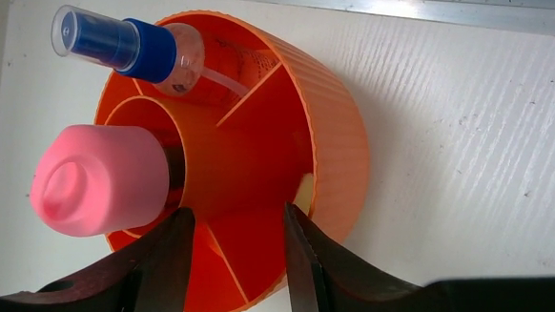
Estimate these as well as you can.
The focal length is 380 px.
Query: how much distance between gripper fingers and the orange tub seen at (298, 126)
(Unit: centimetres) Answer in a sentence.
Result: The gap from the gripper tips to the orange tub seen at (298, 126) is around 8.8 cm.
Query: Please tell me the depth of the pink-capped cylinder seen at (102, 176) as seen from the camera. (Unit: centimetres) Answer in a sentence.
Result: The camera is separated from the pink-capped cylinder seen at (102, 176) by 13.0 cm.
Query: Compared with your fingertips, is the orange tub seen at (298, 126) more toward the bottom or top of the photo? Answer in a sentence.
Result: The orange tub seen at (298, 126) is closer to the top edge than the fingertips.
